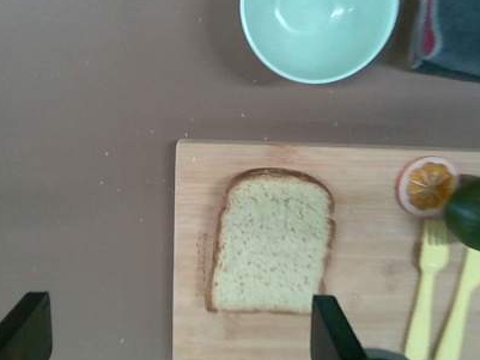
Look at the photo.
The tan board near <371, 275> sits 33.8 cm from the gripper's fingertips.
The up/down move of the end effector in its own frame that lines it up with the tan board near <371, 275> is 10.6 cm down.
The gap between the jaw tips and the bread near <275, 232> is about 26.7 cm.
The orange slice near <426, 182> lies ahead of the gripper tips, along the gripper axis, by 25.7 cm.
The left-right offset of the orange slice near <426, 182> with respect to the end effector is 20.6 cm to the right.
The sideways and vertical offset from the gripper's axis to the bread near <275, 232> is 6.7 cm to the right and 5.4 cm down.
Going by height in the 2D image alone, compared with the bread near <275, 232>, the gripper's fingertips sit lower.
